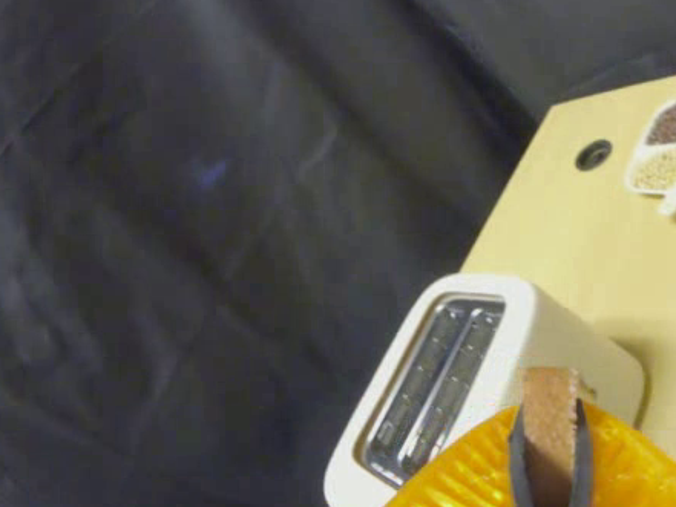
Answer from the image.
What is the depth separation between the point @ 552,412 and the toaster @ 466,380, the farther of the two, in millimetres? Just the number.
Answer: 151
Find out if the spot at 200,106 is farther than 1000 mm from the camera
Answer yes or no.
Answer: No
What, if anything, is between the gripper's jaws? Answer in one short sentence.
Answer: A brown piece with a rough-looking surface is between the jaws.
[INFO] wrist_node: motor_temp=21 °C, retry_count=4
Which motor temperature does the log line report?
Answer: 21 °C
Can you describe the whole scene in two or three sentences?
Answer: A white two-slot toaster sits at the edge of a light tan surface, with wrinkled dark fabric filling the left side of the view. An orange gripper with dark pads comes in from the bottom, with a brown piece between the pads. At the right edge is part of a white divided dish with dark and pale grainy contents, near a dark round feature on the surface.
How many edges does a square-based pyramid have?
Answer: Eight edges
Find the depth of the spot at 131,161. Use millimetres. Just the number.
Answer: 680
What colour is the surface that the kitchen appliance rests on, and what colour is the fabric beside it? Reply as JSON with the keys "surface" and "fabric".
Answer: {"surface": "light tan", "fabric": "black"}
